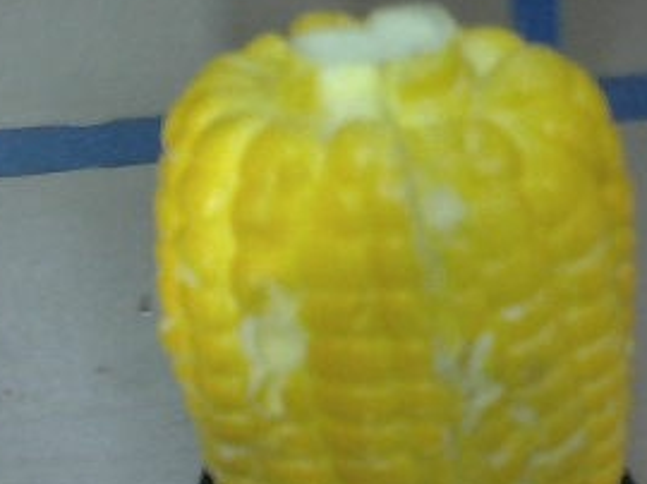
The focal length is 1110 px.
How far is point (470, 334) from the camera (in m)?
0.108
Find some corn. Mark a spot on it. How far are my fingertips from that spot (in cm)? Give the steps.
Where the fingertips would meet: at (401, 480), depth ≈ 16.0 cm
Corn: at (396, 202), depth ≈ 10.8 cm
Ahead = object depth - fingertip depth = 10.8 - 16.0 = -5.2 cm
Right of the fingertips ≈ -0.5 cm
Down from the fingertips ≈ -4.6 cm
Distance = √(ahead² + right² + down²) = √((-5.2)² + (-0.5)² + (-4.6)²) = 7.0 cm
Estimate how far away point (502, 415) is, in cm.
11.0
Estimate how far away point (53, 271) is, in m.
0.233
